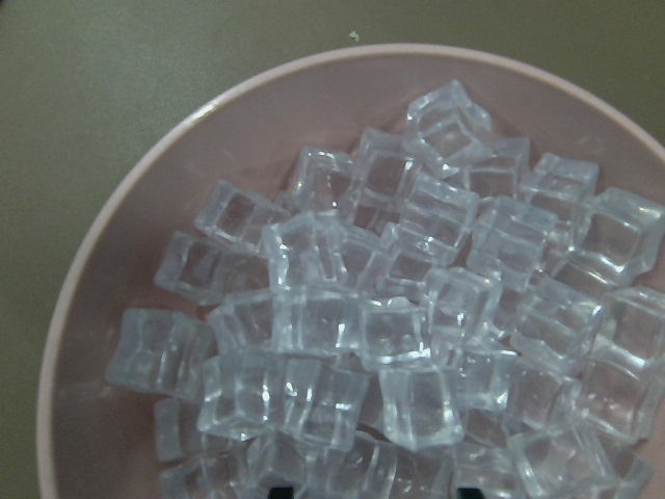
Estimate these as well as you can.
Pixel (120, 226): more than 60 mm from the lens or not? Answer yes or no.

yes

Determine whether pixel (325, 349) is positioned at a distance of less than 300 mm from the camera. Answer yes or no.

yes

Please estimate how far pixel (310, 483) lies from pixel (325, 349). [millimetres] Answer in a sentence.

The estimated distance from pixel (325, 349) to pixel (310, 483) is 43 mm.

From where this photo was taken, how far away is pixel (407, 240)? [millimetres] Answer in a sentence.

Pixel (407, 240) appears at a camera distance of 175 mm.

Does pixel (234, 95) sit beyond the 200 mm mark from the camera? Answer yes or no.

no

